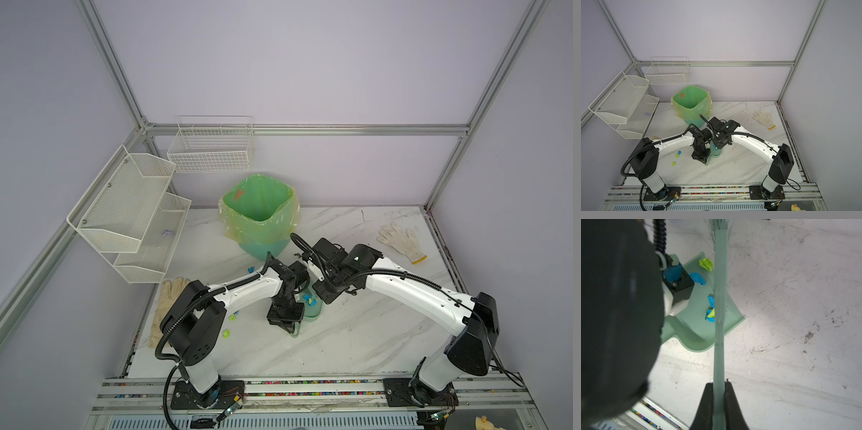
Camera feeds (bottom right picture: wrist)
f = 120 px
Q1. Please tell me the depth of pixel (849, 382) as seen from the camera. (in inches) No need to be exact.
A1. 12 in

Q2. the depth at pixel (749, 377)? (in inches) No need to be exact.
A2. 11 in

Q3. How far back from the lens is the brush near (719, 346)? (in inches) No need to be exact.
A3. 4 in

Q4. Need depth of pixel (799, 266) from the camera. (in inches) No need to be exact.
A4. 10 in

Q5. Can you tell me which is farther away, pixel (761, 275) or pixel (806, 401)?
A5. Pixel (806, 401)

Q6. Tell me the distance from the viewpoint to pixel (763, 388). (in inches) No need to be exact.
A6. 11 in

